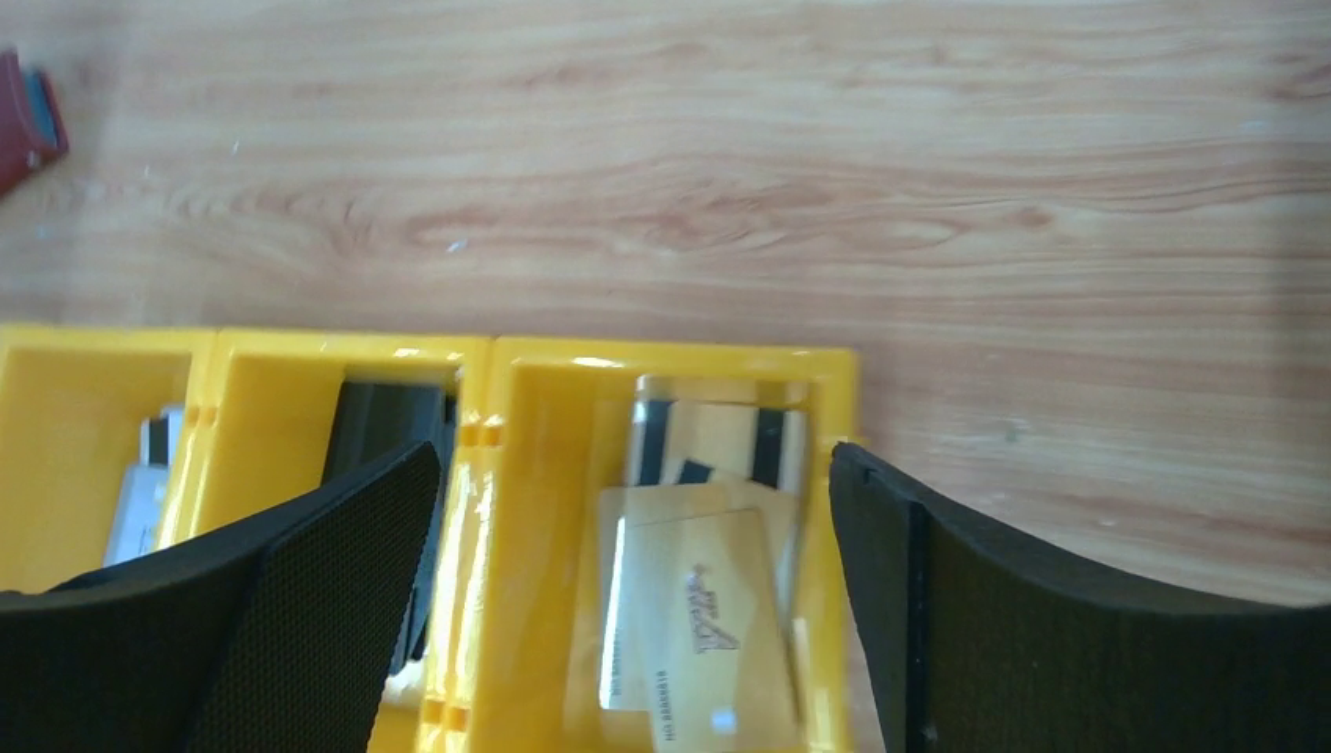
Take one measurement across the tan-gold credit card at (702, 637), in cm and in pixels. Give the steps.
Real span ≈ 5.7 cm
Edge pixels: (636, 648), (778, 625)
Span in the image = √((778 − 636)² + (648 − 625)²) = 144 px
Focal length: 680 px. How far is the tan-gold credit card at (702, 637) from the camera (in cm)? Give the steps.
Depth = focal length × real span / span in the image = 680 × 5.7 / 144 = 26.9 cm
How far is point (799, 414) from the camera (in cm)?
26.9
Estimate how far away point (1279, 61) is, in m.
0.255
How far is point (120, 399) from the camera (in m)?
0.329
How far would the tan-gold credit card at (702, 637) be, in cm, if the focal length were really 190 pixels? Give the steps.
Depth = focal length × real span / span in the image = 190 × 5.7 / 144 = 7.5 cm
